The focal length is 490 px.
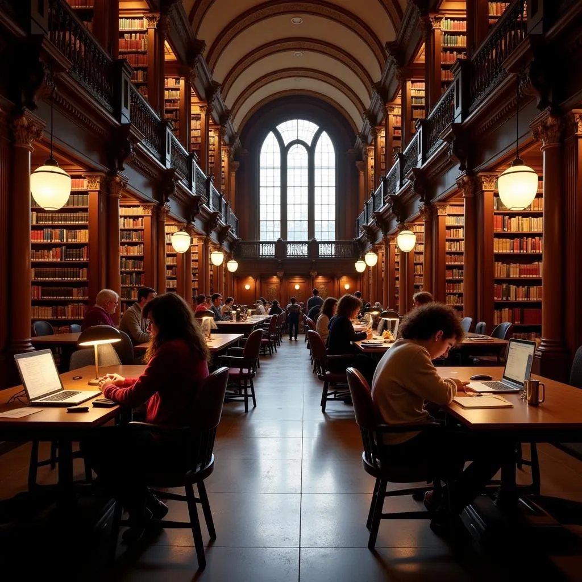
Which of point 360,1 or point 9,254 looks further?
point 360,1

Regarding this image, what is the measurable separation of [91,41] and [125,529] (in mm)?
5448

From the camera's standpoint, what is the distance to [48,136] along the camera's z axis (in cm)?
493

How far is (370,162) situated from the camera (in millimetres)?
16984

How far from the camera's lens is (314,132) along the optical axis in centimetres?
2008

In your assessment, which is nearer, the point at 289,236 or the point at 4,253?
the point at 4,253

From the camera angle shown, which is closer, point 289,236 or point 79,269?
point 79,269

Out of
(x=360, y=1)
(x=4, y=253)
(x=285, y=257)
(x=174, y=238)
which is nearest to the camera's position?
(x=4, y=253)

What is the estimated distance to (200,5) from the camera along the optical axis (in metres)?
11.2

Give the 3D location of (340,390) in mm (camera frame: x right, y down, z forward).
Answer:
(643, 1298, 6383)

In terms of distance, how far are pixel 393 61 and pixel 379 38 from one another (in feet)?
7.36

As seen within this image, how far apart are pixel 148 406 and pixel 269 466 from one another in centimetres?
143

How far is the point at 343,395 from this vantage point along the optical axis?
5633mm

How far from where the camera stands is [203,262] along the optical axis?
12.8 metres

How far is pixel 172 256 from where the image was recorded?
11258mm

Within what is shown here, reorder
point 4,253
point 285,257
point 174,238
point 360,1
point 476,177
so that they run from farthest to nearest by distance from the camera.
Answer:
point 285,257 > point 360,1 > point 174,238 > point 476,177 > point 4,253

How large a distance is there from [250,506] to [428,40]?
8660 mm

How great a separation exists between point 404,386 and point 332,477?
1.33 meters

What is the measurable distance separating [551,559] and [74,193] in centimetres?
710

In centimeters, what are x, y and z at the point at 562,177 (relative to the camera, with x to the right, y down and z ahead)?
(250, -104, 449)

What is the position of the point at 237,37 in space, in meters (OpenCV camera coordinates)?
(-1.56, -7.41, 14.28)

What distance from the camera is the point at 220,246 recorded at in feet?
49.1

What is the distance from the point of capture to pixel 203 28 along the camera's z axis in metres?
12.3
